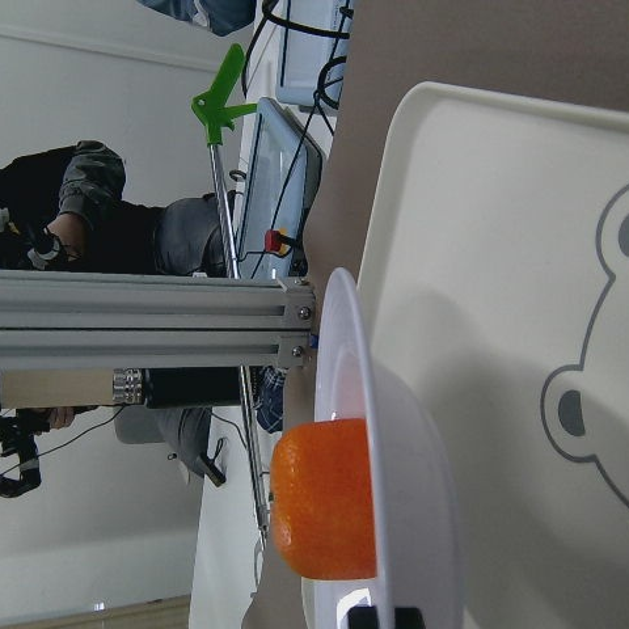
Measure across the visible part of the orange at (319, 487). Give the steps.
Physical size ≈ 5.4 cm
Edges: (315, 423), (325, 578)
Apparent size = sqrt((325 - 315)^2 + (578 - 423)^2) = 155 px
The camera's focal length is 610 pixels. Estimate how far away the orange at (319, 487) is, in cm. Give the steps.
Depth = focal length * physical size / apparent size = 610 * 5.4 / 155 = 21.3 cm
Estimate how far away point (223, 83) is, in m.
0.963
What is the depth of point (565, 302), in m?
0.230
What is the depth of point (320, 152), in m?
0.779
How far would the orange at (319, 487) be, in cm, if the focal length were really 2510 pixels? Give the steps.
Depth = focal length * physical size / apparent size = 2510 * 5.4 / 155 = 87.4 cm
